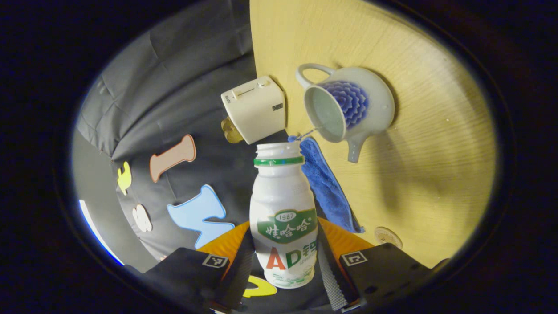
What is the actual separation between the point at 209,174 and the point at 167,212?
0.35 metres

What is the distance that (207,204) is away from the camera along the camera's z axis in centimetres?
49.5

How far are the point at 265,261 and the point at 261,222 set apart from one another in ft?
0.16

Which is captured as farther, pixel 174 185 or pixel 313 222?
pixel 174 185

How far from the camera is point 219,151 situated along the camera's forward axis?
1.744 feet

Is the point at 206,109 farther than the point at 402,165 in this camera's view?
Yes

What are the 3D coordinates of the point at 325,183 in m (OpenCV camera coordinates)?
(0.135, 0.088, 0.392)

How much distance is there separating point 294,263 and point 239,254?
47 millimetres

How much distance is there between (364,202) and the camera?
264 millimetres

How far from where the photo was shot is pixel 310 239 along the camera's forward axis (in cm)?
9.2

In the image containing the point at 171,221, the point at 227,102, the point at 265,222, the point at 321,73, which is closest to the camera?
the point at 265,222

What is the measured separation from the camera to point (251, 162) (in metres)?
0.53

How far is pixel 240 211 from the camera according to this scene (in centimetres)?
49.9

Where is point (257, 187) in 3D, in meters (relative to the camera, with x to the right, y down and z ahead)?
(-0.015, 0.025, 0.100)

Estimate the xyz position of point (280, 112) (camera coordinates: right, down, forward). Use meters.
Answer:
(0.004, -0.147, 0.396)

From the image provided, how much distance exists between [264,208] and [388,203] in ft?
0.75

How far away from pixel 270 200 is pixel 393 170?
0.572 feet

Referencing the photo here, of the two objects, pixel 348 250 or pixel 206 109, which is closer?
pixel 348 250

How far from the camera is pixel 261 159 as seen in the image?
97 millimetres

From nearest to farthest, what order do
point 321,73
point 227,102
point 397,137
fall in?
1. point 397,137
2. point 321,73
3. point 227,102

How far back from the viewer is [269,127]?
1.473 ft

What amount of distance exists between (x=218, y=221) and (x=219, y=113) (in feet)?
1.69

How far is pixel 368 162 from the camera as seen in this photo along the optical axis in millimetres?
203
